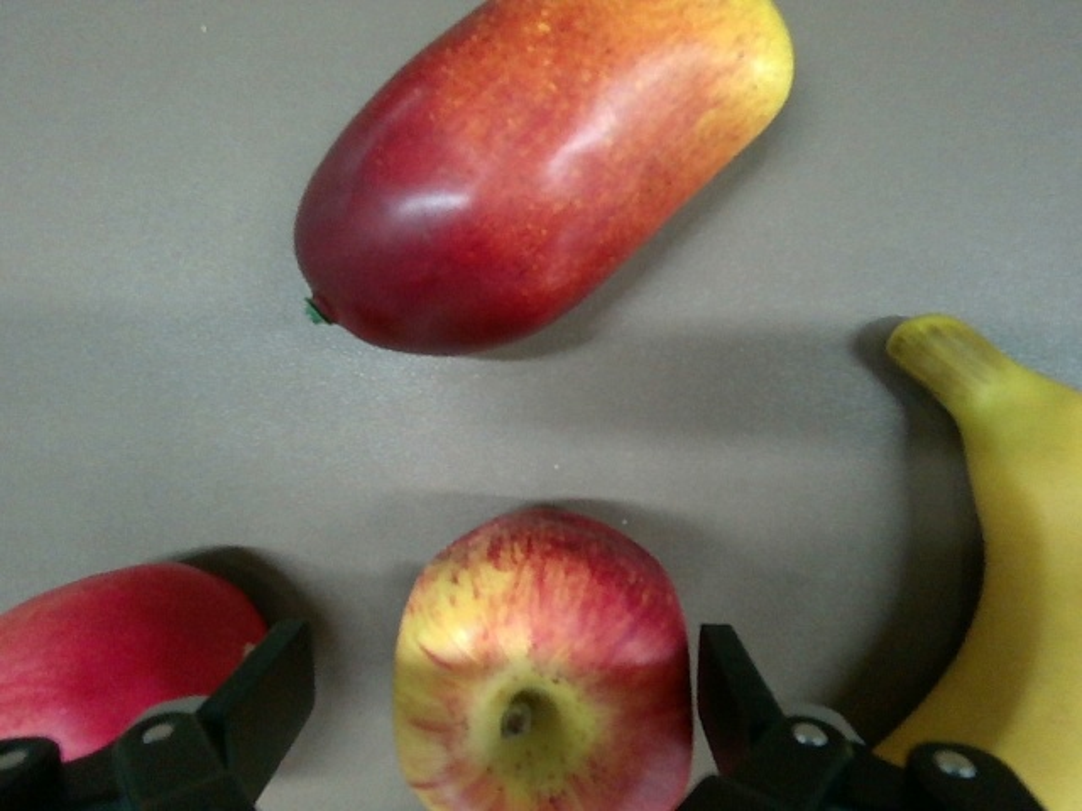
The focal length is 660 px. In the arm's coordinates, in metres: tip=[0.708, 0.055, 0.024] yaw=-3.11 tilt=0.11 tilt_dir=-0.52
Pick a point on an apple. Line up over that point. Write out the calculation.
Apple: at (543, 683)
Spot straight below the gripper: (505, 660)
Offset right in the picture ≈ 0.013 m
Offset up in the picture ≈ 0.010 m (measured in the arm's xy plane; from this camera angle, the point appears below the landing spot)
Picture right, in the arm's axes = (cos(yaw), sin(yaw)) = (cos(-3.11), sin(-3.11)) = (-1.000, -0.032)
Picture up, in the arm's axes = (-sin(yaw), cos(yaw)) = (0.032, -1.000)
Move = offset right · picture right + offset up · picture up = 0.013 · (-1.000, -0.032) + 0.010 · (0.032, -1.000) = (-0.013, -0.010) m
Target = tip + move = (0.708, 0.055) + (-0.013, -0.010) = (0.695, 0.045) m
Distance to move = √((-0.013)² + (-0.010)²) = 0.016 m
Lined up already (within 0.02 m)? 0.016 < 0.02, so yes
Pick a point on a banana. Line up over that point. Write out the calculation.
Banana: at (1005, 700)
Spot straight below the gripper: (505, 660)
Offset right in the picture ≈ 0.120 m
Offset up in the picture ≈ -0.009 m
Picture right, in the arm's axes = (cos(yaw), sin(yaw)) = (cos(-3.11), sin(-3.11)) = (-1.000, -0.032)
Picture up, in the arm's axes = (-sin(yaw), cos(yaw)) = (0.032, -1.000)
Move = offset right · picture right + offset up · picture up = 0.120 · (-1.000, -0.032) + (-0.009) · (0.032, -1.000) = (-0.120, 0.005) m
Target = tip + move = (0.708, 0.055) + (-0.120, 0.005) = (0.588, 0.060) m
Distance to move = √((-0.120)² + 0.005²) = 0.120 m
Lined up already (within 0.02 m)? 0.120 ≥ 0.02, so no
